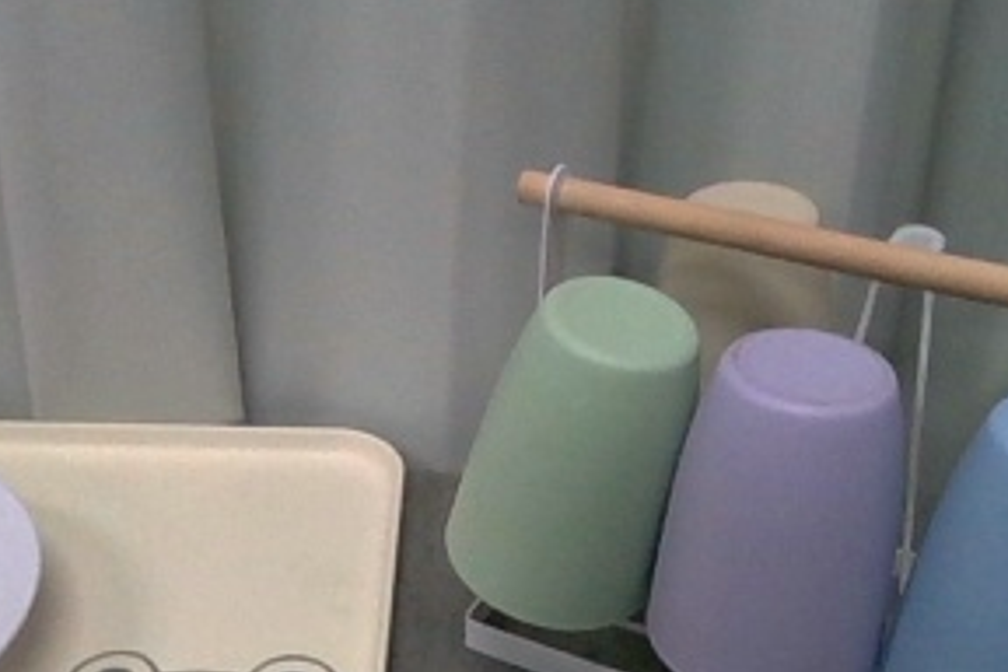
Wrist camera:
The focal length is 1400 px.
Need to know how long the pale green cup is before moving on. Use cm.
Answer: 12.2 centimeters
The pale green cup — how wide is it in reality, in cm?
Answer: 6.8 centimeters
